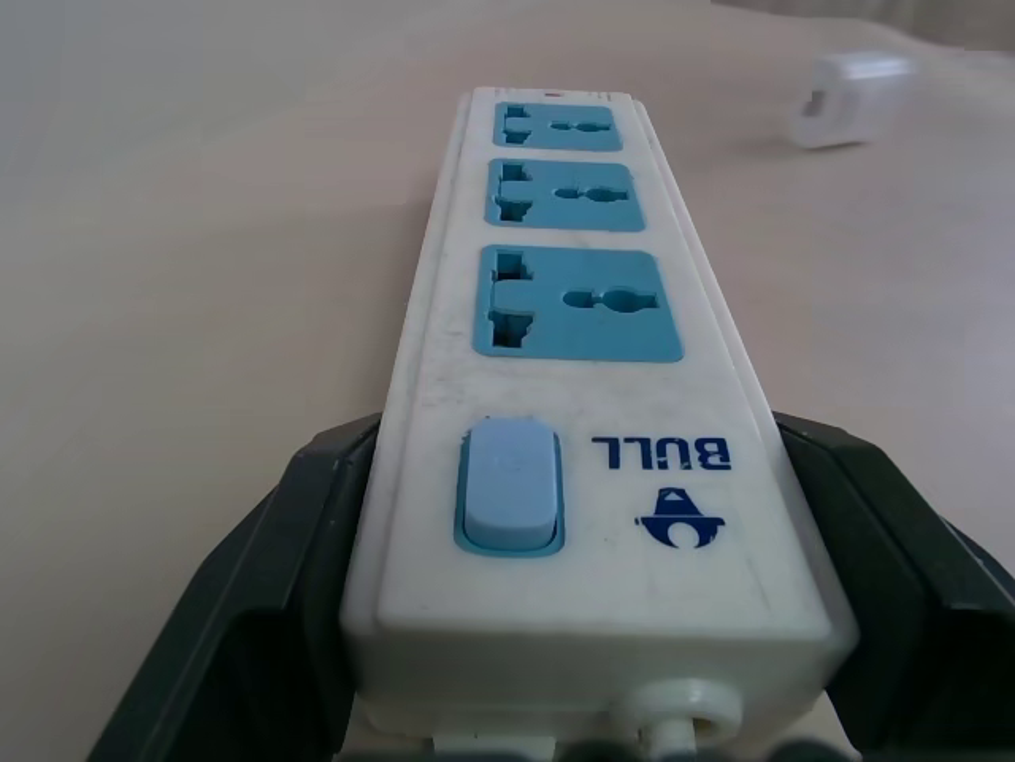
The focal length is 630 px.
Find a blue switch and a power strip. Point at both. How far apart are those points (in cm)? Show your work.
Blue switch: at (509, 511), depth ≈ 7.0 cm
Power strip: at (590, 559), depth ≈ 6.9 cm
Gap in the image plane ≈ 1.0 cm
Depth gap = 7.0 − 6.9 = 0.1 cm
Total distance = √(gap in the image plane² + depth gap²) = √(1.0² + 0.1²) = 1.0 cm
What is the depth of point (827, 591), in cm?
6.6
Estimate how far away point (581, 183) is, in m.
0.14
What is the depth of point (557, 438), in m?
0.08
